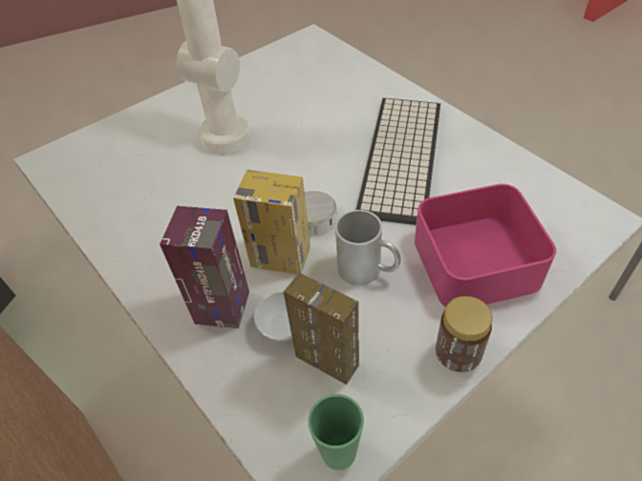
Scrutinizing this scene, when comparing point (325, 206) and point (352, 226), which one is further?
point (325, 206)

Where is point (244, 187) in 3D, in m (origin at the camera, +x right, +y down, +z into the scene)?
(-0.115, -0.079, 0.838)

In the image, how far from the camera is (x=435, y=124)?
115.4 cm

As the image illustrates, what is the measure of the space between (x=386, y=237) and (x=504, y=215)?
0.218 meters

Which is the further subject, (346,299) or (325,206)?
(325,206)

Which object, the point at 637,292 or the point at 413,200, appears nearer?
the point at 413,200

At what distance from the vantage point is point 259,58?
1.374 metres

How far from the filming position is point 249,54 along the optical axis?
1387 mm

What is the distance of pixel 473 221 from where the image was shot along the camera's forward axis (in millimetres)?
988

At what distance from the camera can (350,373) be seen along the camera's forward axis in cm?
79.4

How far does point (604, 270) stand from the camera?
2.024 m

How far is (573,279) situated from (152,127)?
2.950ft

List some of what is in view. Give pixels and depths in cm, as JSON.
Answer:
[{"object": "can", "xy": [320, 212], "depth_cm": 98.0}, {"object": "bin", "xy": [482, 244], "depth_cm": 95.2}, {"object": "jar", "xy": [463, 333], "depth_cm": 72.7}, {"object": "cup", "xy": [336, 429], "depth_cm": 74.0}]

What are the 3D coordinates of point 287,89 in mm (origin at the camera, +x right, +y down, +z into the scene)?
(-78, -349, 1285)

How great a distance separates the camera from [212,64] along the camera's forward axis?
39.23 inches

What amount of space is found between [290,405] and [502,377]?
119.3 centimetres

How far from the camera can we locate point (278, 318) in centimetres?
88.0

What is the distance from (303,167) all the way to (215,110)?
0.200 m
